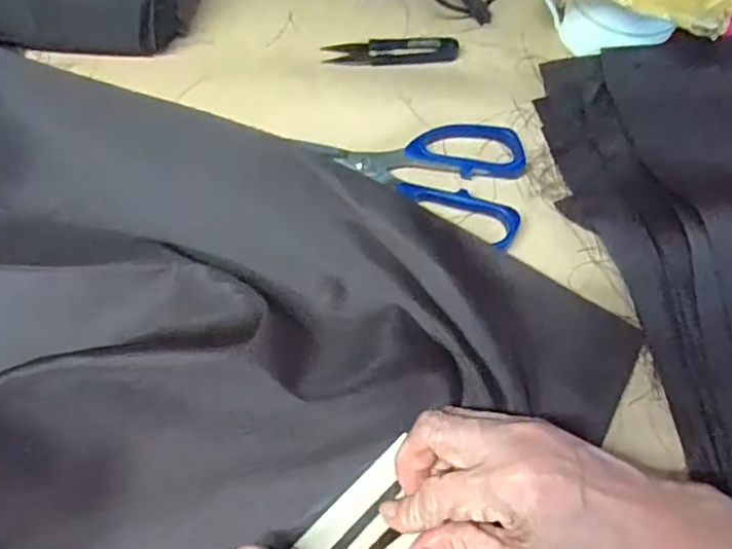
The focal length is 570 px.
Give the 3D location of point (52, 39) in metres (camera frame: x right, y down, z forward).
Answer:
(-0.211, -0.159, 0.386)

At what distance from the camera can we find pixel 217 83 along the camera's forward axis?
0.399 m

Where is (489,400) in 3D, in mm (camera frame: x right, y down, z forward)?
(68, 69, 317)

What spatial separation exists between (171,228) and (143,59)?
14.0cm

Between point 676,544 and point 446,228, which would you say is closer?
point 676,544

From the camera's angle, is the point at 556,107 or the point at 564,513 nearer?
the point at 564,513

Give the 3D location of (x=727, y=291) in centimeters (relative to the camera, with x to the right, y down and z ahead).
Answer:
(20.9, 1.0, 33.3)

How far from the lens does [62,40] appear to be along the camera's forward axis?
38.6cm

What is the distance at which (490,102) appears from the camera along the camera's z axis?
409mm

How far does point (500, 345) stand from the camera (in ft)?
1.050

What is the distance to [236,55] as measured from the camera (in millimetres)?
414

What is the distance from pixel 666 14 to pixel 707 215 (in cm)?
13.4

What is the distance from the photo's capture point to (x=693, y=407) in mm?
323

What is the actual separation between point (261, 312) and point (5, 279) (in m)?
0.138

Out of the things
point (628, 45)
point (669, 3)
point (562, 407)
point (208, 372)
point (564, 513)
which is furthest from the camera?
point (628, 45)

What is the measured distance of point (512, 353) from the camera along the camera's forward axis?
0.321 m

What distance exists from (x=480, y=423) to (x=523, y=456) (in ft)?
0.084

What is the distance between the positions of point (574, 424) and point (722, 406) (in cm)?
8.3

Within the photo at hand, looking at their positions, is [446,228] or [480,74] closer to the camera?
[446,228]

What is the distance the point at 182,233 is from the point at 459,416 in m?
0.200

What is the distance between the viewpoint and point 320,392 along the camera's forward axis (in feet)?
0.925

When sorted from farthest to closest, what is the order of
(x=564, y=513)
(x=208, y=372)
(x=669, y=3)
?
(x=669, y=3) > (x=208, y=372) > (x=564, y=513)

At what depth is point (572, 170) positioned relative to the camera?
0.389 meters
